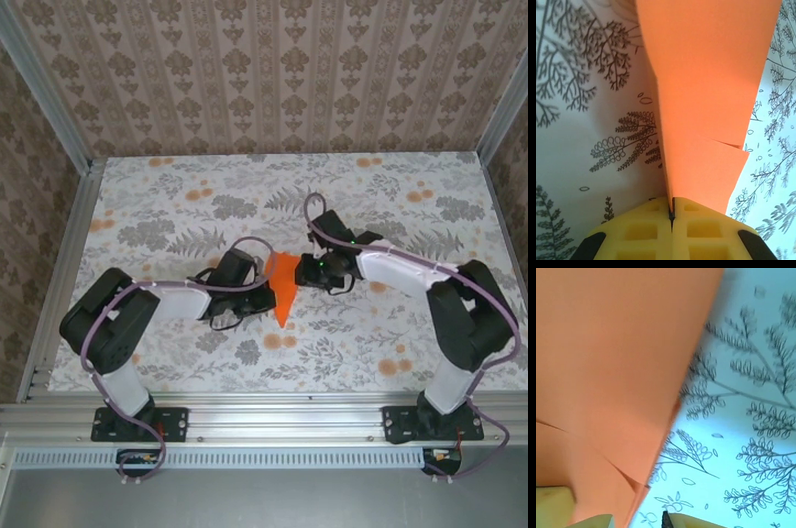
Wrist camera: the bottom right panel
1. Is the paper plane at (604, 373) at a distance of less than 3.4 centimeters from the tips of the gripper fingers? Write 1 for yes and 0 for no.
0
